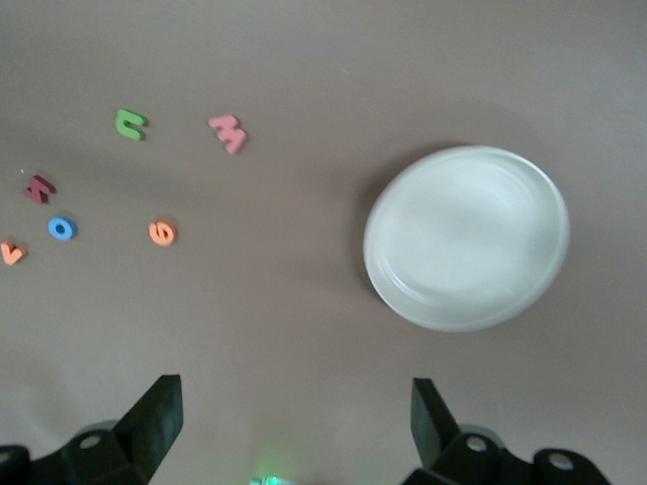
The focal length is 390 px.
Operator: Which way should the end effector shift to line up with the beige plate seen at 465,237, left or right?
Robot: right
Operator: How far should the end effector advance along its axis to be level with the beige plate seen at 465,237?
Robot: 0.25 metres
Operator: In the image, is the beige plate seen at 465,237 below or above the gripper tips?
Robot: above
